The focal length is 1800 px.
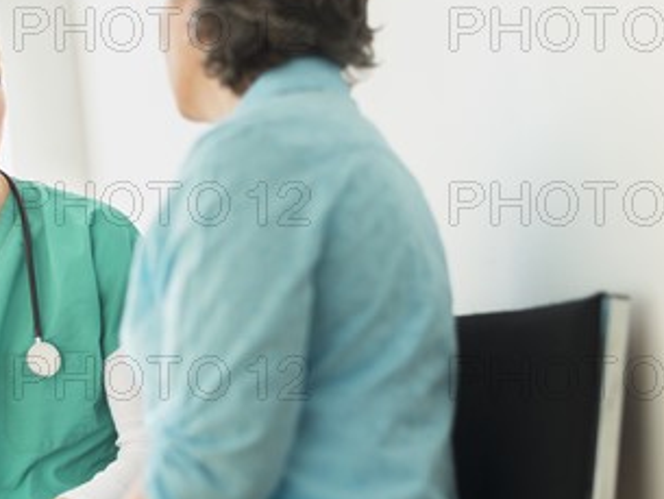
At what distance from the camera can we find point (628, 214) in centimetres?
171

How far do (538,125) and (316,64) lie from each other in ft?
1.14

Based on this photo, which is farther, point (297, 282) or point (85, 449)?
point (85, 449)

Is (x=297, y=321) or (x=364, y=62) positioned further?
(x=364, y=62)

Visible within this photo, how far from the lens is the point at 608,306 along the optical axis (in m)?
1.65

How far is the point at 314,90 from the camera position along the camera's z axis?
158 centimetres

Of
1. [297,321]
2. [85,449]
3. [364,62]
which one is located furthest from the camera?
[85,449]

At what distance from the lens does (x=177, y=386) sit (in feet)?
4.64

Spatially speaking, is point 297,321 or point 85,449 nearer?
point 297,321

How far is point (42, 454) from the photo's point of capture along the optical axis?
2279 millimetres

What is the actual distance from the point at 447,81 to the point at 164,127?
0.91 m

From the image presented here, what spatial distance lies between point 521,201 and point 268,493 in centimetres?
60

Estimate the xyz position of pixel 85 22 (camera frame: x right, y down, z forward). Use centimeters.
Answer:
(-43, -40, 314)

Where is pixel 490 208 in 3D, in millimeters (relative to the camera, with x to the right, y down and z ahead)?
(174, -45, 1986)

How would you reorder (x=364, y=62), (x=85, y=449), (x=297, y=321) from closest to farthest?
(x=297, y=321), (x=364, y=62), (x=85, y=449)

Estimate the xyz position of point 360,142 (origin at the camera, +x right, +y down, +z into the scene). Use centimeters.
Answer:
(2, -9, 150)

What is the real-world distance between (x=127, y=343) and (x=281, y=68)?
281 millimetres

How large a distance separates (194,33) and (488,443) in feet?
1.66

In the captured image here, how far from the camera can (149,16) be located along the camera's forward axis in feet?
9.54

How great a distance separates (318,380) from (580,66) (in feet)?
1.59

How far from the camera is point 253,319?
1396mm

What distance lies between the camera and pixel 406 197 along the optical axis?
1.49 metres

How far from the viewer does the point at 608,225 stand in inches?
68.8
